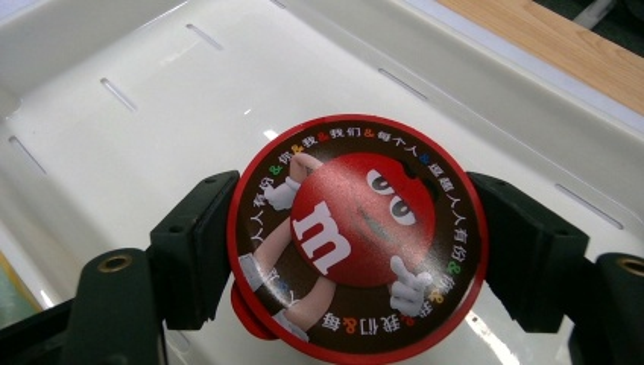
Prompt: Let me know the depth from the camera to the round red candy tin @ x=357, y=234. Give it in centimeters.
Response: 8.1 centimeters

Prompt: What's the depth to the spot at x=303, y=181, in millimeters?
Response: 86 millimeters

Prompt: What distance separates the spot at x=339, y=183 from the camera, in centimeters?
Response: 8.6 centimeters

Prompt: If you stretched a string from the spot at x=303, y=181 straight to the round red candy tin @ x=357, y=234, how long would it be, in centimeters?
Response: 2.0 centimeters

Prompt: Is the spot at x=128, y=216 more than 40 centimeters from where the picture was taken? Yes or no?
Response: no

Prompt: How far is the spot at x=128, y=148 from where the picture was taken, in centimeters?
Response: 17.4 centimeters

